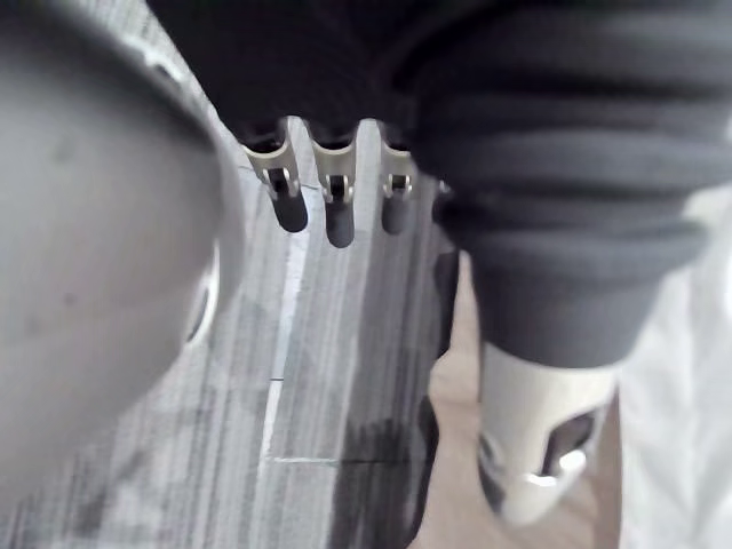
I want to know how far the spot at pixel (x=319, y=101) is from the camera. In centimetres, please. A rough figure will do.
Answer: Close to 8 cm.
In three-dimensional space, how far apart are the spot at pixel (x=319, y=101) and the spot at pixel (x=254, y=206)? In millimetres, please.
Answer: My estimate is 545 mm.
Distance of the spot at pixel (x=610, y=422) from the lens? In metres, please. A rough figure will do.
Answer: I'd estimate 0.27 m.
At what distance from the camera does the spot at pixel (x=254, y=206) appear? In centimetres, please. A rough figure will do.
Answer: I'd say 58 cm.
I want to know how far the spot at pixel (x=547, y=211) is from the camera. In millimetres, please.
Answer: Roughly 53 mm from the viewpoint.
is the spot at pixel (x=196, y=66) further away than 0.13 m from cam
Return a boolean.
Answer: False
